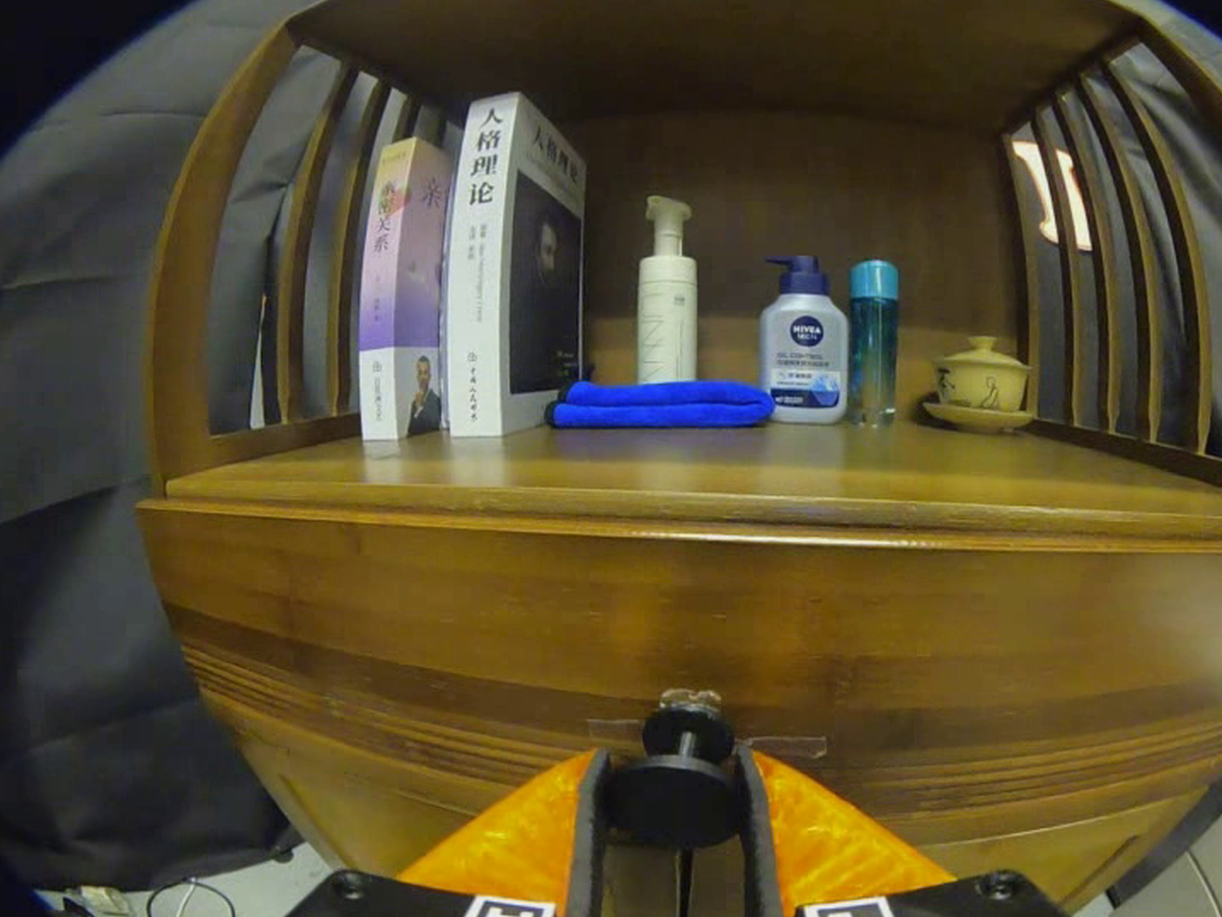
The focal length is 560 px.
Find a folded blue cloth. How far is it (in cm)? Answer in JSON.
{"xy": [665, 406], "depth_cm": 34.1}
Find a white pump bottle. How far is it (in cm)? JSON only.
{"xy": [665, 300], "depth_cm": 37.6}
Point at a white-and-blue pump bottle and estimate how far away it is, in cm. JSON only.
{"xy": [801, 345], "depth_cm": 36.4}
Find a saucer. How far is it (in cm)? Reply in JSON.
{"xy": [979, 420], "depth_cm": 37.3}
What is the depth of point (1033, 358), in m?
0.418
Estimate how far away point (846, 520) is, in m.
0.157
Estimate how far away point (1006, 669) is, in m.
0.155
